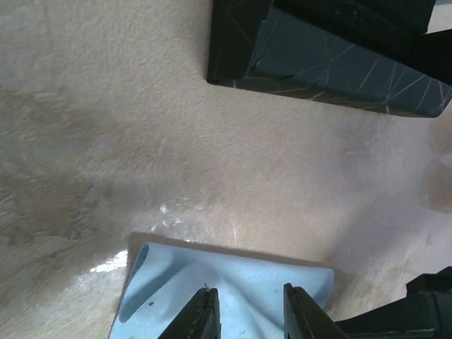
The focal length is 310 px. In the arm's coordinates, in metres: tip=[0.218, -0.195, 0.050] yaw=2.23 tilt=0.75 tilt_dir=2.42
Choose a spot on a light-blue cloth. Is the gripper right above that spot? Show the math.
Light-blue cloth: at (169, 273)
Where the gripper would land: (181, 255)
Offset right in the image ≈ -0.006 m
Offset up in the image ≈ -0.006 m
Image right, in the arm's axes = (cos(yaw), sin(yaw)) = (cos(2.23), sin(2.23)) = (-0.612, 0.790)
Image up, in the arm's axes = (-sin(yaw), cos(yaw)) = (-0.790, -0.612)
Move = offset right × image right + offset up × image up = -0.006 × (-0.612, 0.790) + (-0.006) × (-0.790, -0.612) = (0.008, -0.001) m
Goal = tip + move = (0.218, -0.195) + (0.008, -0.001) = (0.226, -0.196) m
Length of the move = √(0.008² + (-0.001)²) = 0.008 m
Lined up (within 0.02 m)? 0.008 < 0.02, so yes
